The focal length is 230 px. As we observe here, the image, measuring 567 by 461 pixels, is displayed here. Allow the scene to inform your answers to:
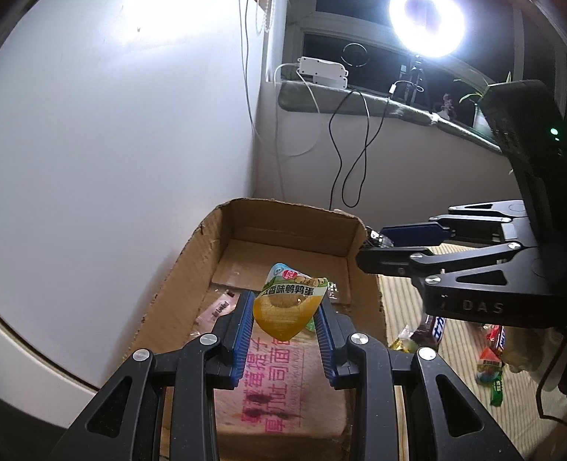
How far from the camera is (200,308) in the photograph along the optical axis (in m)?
0.212

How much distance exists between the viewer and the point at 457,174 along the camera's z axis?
0.544 meters

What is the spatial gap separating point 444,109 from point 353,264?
1.333m

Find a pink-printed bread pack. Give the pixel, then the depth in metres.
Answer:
(281, 395), 0.123 metres

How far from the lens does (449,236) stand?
0.446 feet

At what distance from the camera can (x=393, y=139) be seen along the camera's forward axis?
527 mm

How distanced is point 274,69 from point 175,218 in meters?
0.576

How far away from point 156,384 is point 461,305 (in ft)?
0.410

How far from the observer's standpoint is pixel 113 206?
13.5 centimetres

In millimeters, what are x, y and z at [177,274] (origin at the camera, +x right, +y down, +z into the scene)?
(-92, 37, 180)

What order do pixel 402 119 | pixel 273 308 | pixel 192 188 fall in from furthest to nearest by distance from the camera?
pixel 402 119
pixel 192 188
pixel 273 308

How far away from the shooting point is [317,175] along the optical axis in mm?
636

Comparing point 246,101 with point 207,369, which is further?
point 246,101

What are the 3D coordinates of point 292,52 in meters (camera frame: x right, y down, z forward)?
(0.048, -0.974, 0.962)

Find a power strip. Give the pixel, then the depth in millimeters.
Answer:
[321, 70], 509 millimeters

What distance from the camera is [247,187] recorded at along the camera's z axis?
1.878ft

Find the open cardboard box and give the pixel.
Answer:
(199, 250)

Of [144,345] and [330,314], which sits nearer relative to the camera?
[330,314]

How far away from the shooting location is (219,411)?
0.109m

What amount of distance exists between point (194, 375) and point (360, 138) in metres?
0.613

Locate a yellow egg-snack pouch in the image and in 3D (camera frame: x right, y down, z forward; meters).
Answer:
(288, 306), at (0.002, 0.038, 0.109)

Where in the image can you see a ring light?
(427, 22)
